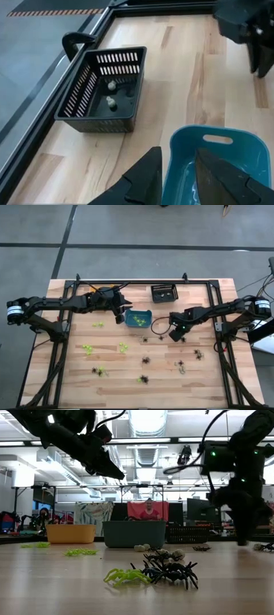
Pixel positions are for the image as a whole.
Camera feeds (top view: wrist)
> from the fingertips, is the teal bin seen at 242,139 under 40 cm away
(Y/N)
Y
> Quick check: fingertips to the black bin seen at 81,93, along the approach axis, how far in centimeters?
About 26.8 cm
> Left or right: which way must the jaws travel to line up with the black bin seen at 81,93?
Left
